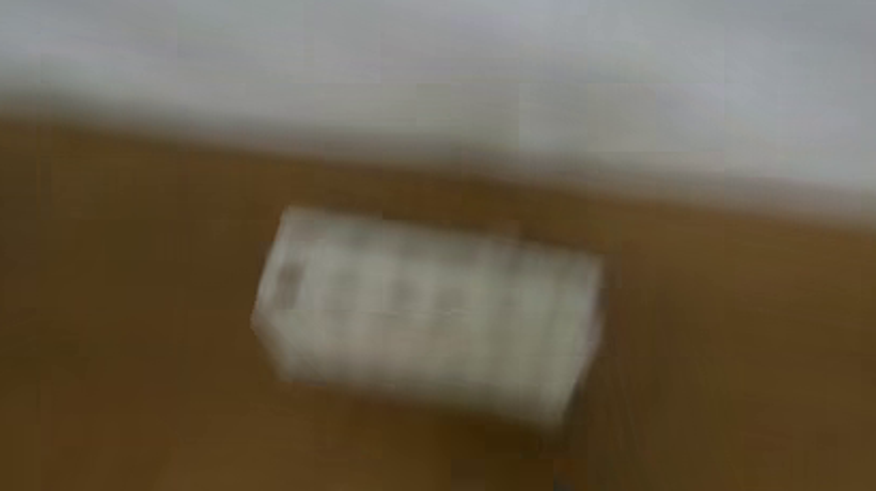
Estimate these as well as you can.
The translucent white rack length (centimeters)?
Roughly 18.5cm.

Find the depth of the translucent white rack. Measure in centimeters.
The camera is 37.1cm from the translucent white rack.

